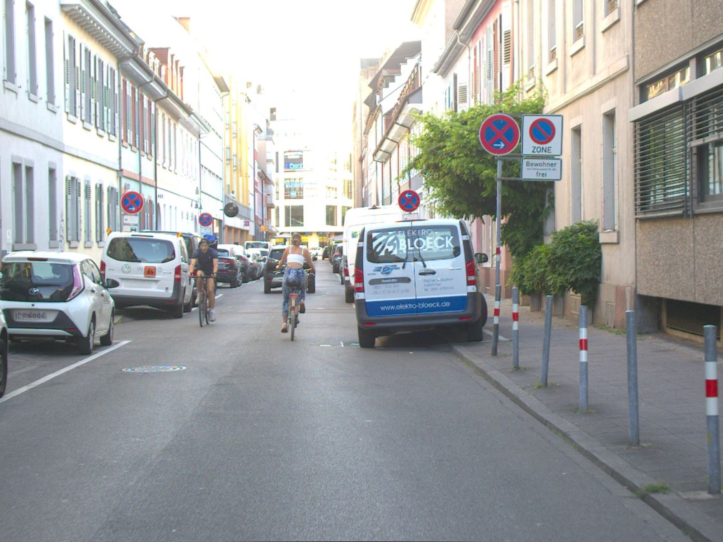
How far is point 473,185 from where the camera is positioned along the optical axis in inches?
1256

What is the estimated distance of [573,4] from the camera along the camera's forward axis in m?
30.1

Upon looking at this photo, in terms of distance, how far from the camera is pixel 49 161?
37.4 metres

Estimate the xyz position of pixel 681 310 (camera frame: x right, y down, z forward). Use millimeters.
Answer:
(4601, 558, 22301)

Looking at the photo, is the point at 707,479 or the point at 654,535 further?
the point at 707,479

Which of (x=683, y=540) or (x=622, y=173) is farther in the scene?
(x=622, y=173)

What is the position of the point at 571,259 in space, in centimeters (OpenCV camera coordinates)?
(352, -19, 2597)

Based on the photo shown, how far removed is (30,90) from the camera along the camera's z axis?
115 feet

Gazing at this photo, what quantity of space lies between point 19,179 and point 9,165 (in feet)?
2.32

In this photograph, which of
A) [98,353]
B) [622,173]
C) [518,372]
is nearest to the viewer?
[518,372]

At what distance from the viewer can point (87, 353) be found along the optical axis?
21.6 metres

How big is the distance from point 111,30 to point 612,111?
24.5 meters

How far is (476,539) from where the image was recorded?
7855 millimetres

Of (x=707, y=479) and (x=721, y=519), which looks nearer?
(x=721, y=519)

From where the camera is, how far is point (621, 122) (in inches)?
997

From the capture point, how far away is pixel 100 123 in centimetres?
4546

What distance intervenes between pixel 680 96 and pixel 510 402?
670cm

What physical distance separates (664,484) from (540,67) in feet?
87.4

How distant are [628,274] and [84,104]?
2296cm

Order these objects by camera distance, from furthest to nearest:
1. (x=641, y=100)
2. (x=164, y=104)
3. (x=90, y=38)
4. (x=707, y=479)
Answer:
(x=164, y=104), (x=90, y=38), (x=641, y=100), (x=707, y=479)

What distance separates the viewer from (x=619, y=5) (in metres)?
25.3

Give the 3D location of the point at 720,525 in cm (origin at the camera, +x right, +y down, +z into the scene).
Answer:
(189, 133, 815)

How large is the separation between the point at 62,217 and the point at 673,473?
30747 mm
